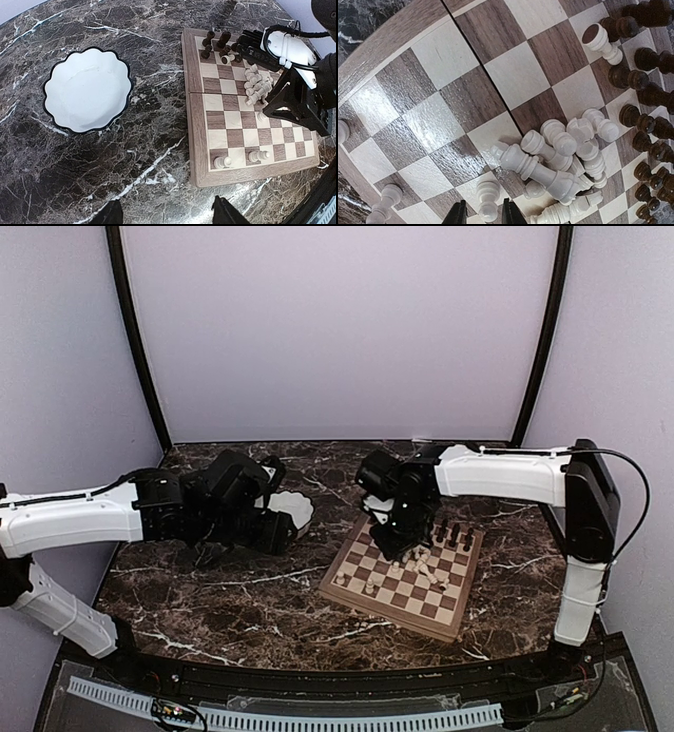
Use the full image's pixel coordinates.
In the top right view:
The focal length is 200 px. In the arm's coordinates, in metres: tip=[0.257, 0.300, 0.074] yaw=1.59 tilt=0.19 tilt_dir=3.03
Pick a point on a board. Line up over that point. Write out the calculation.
Board: pixel (374, 45)
Spot straight below the gripper: (483, 174)
Offset right in the image ≈ -0.065 m
Offset up in the image ≈ 0.085 m
Image right, in the arm's axes = (cos(yaw), sin(yaw)) = (cos(1.59), sin(1.59)) = (-0.019, 1.000)
Image up, in the arm's axes = (-sin(yaw), cos(yaw)) = (-1.000, -0.019)
Move = offset right × image right + offset up × image up = -0.065 × (-0.019, 1.000) + 0.085 × (-1.000, -0.019) = (-0.084, -0.067) m
Target = tip + move = (0.257, 0.300) + (-0.084, -0.067) = (0.173, 0.233) m
Length of the move = √((-0.084)² + (-0.067)²) = 0.107 m
Lined up to begin with (within 0.02 m)? 0.107 ≥ 0.02, so no
